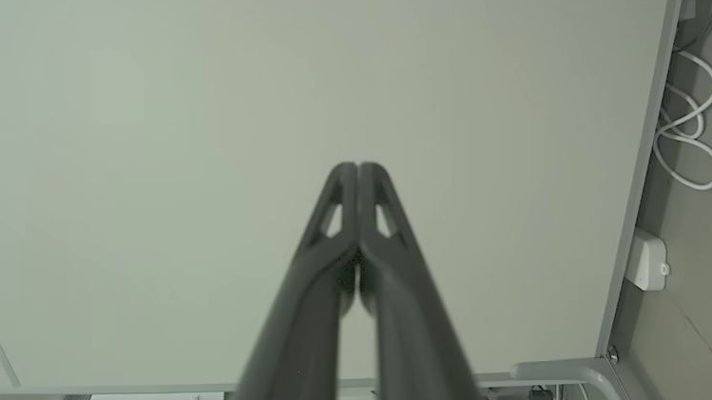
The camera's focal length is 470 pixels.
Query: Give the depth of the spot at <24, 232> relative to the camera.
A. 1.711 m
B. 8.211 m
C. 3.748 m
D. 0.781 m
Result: D
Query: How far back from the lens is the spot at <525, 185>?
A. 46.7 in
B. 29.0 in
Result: B
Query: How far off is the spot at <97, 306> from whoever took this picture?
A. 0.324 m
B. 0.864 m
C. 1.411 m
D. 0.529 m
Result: B
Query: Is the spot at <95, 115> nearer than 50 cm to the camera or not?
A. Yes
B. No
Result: B
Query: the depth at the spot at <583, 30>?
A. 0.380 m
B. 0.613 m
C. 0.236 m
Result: B
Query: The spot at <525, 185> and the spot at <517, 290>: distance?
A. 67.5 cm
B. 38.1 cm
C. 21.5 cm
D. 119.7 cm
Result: C
